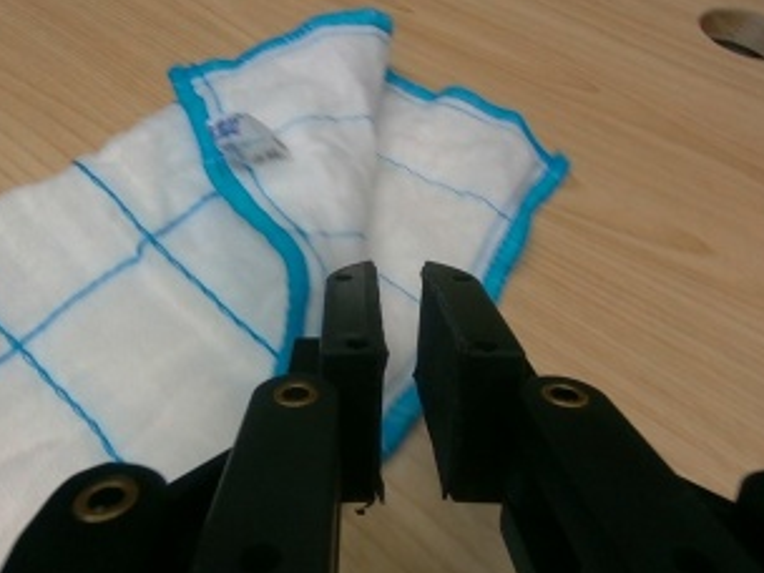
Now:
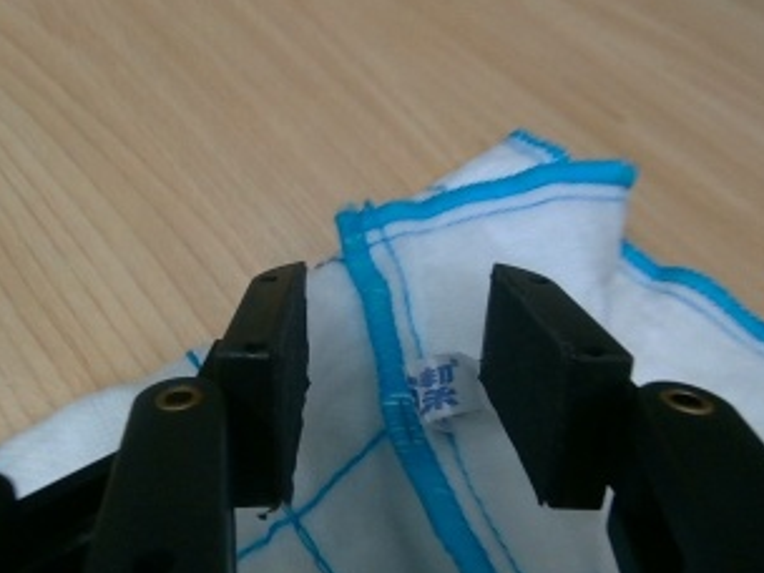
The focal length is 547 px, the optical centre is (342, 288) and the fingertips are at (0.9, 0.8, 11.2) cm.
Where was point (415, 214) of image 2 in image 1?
[227, 65]
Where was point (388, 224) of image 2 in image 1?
[207, 73]
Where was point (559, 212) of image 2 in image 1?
[327, 43]
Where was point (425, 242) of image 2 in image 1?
[235, 78]
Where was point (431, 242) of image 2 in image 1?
[239, 78]
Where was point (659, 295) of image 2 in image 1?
[431, 106]
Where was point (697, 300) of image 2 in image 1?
[456, 103]
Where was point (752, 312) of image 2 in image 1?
[493, 103]
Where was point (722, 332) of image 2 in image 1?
[473, 119]
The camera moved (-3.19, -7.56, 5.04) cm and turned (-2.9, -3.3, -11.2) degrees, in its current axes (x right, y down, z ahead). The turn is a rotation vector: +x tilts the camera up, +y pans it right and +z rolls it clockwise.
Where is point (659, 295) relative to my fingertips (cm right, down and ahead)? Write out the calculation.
Same point in image 1: (431, 106)
Lens distortion: small
Corrected for the turn = (431, 106) rotated by (2.9, 3.3, 11.2) degrees = (503, 97)
Parallax in y = 97 - 295 = -198 px
Pixels from centre = 97 - 288 = -191 px
Depth = (focal length · move down - pixels from centre · move ahead) / parallax = (547 · (-7.56) - (-191) · 5.04) / (-198) = (-4135.32 - (-962.64)) / (-198) = -3172.68 / (-198) = 16.0 cm
Right of the camera = (x - centre x) · depth / focal length = (659 - 342) · 16.0 / 547 = 9.3 cm
Down from the camera = (y - centre y) · depth / focal length = (295 - 288) · 16.0 / 547 = 0.2 cm
From the fingertips = (right, down, depth) - fingertips = (9.3, 0.2, 16.0) - (0.9, 0.8, 11.2) = (8.4, -0.6, 4.8) cm
Between the fingers? no
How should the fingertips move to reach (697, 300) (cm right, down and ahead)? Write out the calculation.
Same point in image 1: (456, 103)
Lens distortion: small
Corrected for the turn = (456, 103) rotated by (2.9, 3.3, 11.2) degrees = (529, 98)
Parallax in y = 98 - 300 = -202 px
Pixels from centre = 98 - 288 = -190 px
Depth = (focal length · move down - pixels from centre · move ahead) / parallax = (547 · (-7.56) - (-190) · 5.04) / (-202) = (-4135.32 - (-957.6)) / (-202) = -3177.72 / (-202) = 15.7 cm
Right of the camera = (x - centre x) · depth / focal length = (697 - 342) · 15.7 / 547 = 10.2 cm
Down from the camera = (y - centre y) · depth / focal length = (300 - 288) · 15.7 / 547 = 0.3 cm
From the fingertips = (right, down, depth) - fingertips = (10.2, 0.3, 15.7) - (0.9, 0.8, 11.2) = (9.3, -0.5, 4.5) cm
Between the fingers? no
